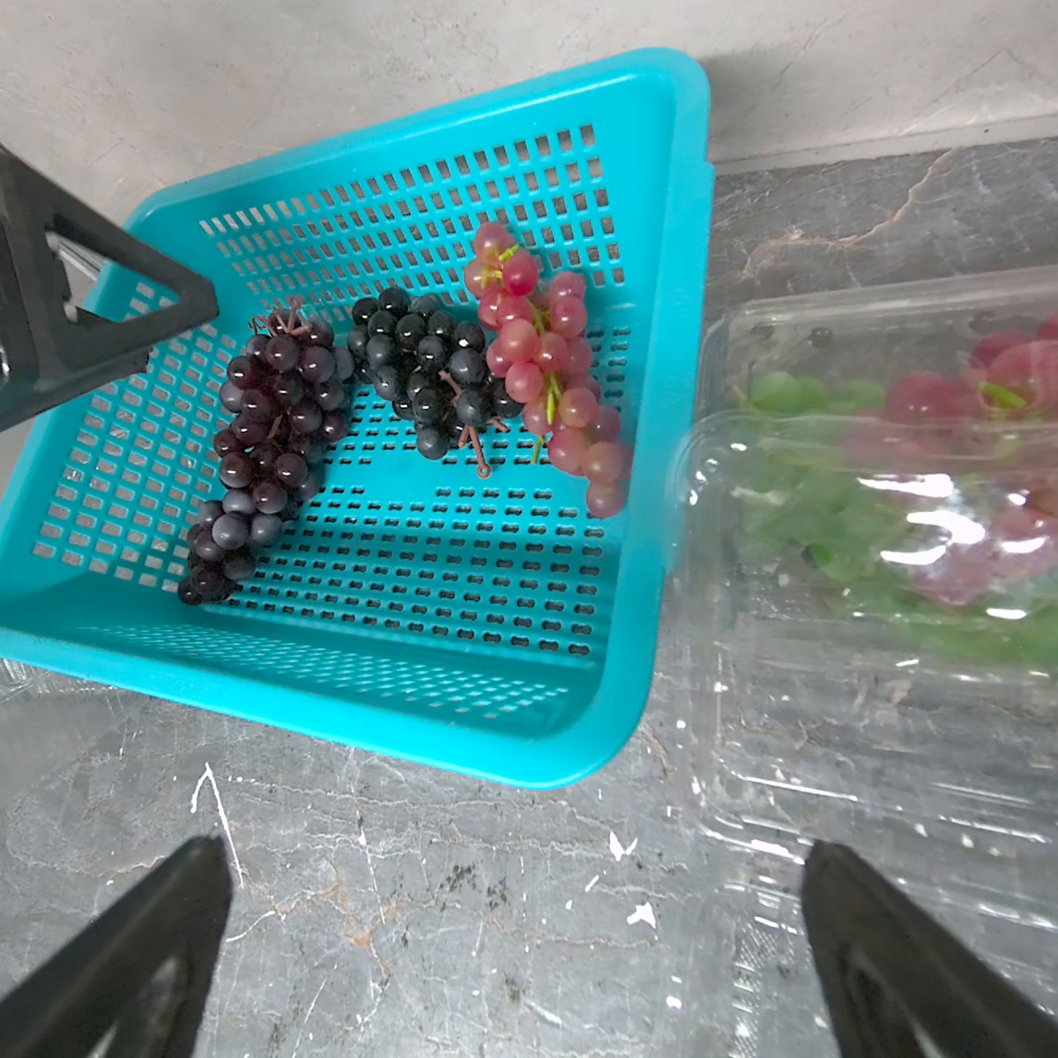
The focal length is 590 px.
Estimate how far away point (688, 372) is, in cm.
18.8
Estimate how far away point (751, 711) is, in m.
0.246
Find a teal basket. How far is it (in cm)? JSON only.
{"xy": [445, 619], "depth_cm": 30.3}
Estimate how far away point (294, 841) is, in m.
0.306
